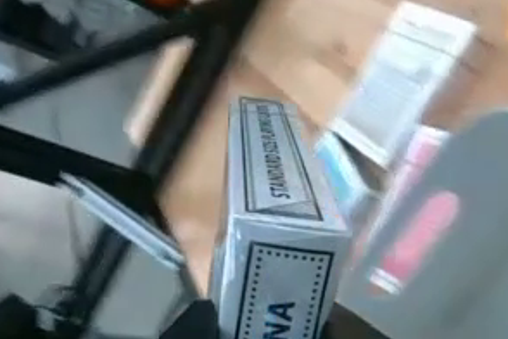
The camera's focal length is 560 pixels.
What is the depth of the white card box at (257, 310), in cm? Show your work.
Real size ≈ 1.8 cm
Endpoints: (216, 306), (324, 318)
Size in pixels = √((324 - 216)² + (318 - 306)²) = 109 px
Distance from the camera = focal length · real size / size in pixels = 560 · 1.8 / 109 = 9.2 cm
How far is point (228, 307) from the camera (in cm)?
9.1
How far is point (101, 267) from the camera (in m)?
0.684
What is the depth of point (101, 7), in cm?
263.4
